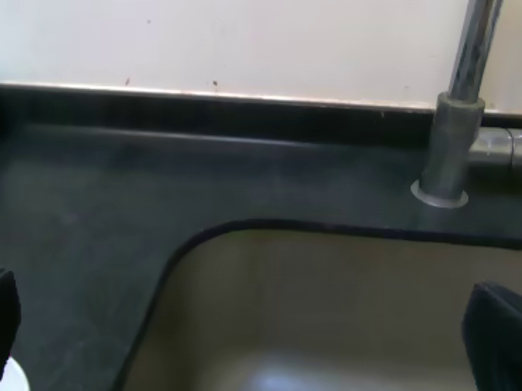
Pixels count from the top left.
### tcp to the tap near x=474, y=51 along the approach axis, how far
About 28.0 cm

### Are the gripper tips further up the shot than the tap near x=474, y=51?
No

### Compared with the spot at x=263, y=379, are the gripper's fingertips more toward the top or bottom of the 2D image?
Top

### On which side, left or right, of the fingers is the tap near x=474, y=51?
Right

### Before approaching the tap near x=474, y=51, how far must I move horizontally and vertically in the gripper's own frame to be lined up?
17.3 cm to the right, then 3.5 cm down

